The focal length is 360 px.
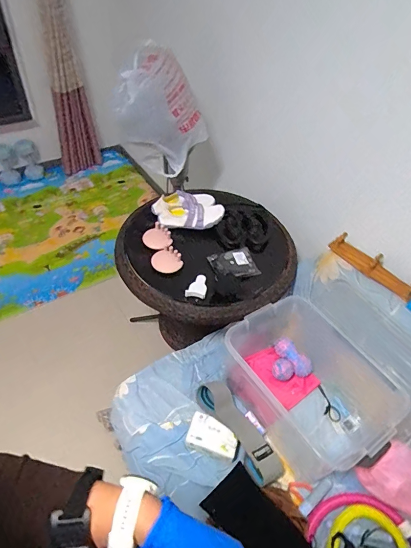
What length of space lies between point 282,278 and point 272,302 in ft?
0.31

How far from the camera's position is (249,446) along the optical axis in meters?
1.01

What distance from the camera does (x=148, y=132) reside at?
1317 mm

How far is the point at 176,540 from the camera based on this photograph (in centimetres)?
34.3

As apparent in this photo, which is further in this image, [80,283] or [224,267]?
[80,283]

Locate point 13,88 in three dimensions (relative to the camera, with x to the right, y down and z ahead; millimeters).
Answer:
(-1253, -1212, 2379)

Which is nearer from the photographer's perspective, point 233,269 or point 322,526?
point 322,526

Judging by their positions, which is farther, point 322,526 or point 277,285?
point 277,285

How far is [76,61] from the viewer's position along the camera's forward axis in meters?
2.26

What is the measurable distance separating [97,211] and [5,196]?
51.2 centimetres

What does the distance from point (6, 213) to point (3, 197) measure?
12.6 cm

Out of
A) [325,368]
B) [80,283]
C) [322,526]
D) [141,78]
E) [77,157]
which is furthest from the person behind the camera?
[77,157]

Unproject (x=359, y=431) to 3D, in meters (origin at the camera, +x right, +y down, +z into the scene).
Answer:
(0.468, 0.478, 1.105)

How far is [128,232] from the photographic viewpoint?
1309mm

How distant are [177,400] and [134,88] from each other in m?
0.97

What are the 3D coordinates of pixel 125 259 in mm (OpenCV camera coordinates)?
(-266, -48, 1217)

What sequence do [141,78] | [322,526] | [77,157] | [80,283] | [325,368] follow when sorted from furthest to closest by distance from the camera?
[77,157]
[80,283]
[325,368]
[141,78]
[322,526]

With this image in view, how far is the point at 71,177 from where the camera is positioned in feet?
7.38

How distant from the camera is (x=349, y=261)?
1149mm

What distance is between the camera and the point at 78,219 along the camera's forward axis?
6.804ft

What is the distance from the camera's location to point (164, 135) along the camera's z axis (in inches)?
50.17

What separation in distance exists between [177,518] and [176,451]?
0.70 metres

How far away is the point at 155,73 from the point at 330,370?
1.12 metres
